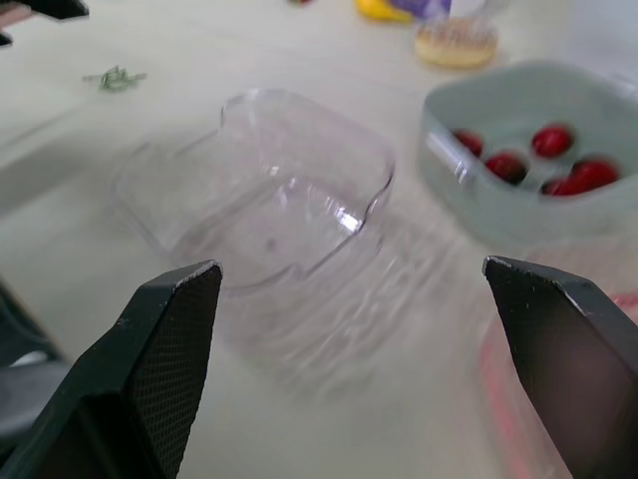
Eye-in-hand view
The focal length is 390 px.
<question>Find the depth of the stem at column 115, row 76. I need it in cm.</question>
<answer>47.4 centimeters.</answer>
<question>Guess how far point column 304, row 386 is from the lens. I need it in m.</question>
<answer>0.226 meters.</answer>
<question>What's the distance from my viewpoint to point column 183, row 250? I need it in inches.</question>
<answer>11.6 inches.</answer>
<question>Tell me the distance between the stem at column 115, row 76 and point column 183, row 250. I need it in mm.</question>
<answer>311 millimeters.</answer>
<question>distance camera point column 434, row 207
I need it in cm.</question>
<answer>30.4 centimeters.</answer>
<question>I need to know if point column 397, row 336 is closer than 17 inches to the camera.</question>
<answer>Yes.</answer>
